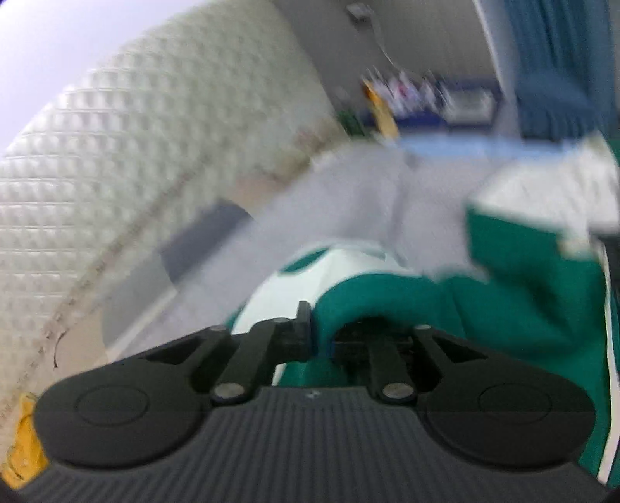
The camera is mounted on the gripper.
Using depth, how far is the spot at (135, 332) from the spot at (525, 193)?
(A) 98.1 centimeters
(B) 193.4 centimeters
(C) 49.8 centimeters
(C) 49.8 centimeters
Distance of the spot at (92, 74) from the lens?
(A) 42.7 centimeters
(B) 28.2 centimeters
(A) 42.7 centimeters
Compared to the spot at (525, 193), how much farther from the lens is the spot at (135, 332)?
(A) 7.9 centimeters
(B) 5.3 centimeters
(A) 7.9 centimeters
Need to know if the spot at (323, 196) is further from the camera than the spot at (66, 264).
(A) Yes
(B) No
(B) No
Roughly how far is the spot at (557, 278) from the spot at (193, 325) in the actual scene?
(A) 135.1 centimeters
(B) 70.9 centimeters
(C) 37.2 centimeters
(C) 37.2 centimeters
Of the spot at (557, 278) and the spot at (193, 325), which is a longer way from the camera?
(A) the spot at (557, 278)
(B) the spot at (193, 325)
(B) the spot at (193, 325)
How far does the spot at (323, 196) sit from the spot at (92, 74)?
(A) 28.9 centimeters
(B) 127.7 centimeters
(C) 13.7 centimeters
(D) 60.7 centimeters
(D) 60.7 centimeters
